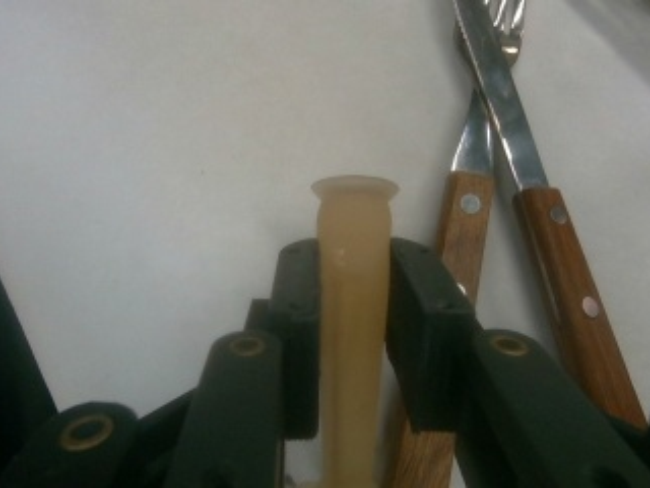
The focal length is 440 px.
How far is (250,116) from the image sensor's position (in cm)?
15.0

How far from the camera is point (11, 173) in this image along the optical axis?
14.1cm

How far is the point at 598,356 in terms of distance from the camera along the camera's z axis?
117 millimetres

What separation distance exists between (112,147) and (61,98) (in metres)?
0.03

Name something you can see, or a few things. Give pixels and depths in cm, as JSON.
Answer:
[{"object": "wooden-handled fork", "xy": [464, 218], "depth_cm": 12.8}, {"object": "pale beige handle", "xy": [352, 295], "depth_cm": 8.0}]

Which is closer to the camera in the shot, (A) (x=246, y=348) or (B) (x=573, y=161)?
(A) (x=246, y=348)

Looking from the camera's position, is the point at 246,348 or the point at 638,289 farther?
the point at 638,289

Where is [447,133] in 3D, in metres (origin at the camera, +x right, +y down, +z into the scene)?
(0.041, -0.037, 0.150)

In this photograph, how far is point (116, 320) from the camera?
0.13 metres

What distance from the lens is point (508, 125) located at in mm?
141

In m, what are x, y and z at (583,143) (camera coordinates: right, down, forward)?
(0.087, -0.034, 0.151)

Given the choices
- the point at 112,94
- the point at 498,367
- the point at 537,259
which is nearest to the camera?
the point at 498,367

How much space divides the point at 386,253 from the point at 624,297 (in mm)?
96

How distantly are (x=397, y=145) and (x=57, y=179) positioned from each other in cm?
11.2

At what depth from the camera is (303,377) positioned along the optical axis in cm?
7.0

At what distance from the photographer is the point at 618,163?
149mm

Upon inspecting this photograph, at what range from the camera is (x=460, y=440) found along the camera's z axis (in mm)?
73

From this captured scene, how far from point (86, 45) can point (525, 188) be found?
0.16m
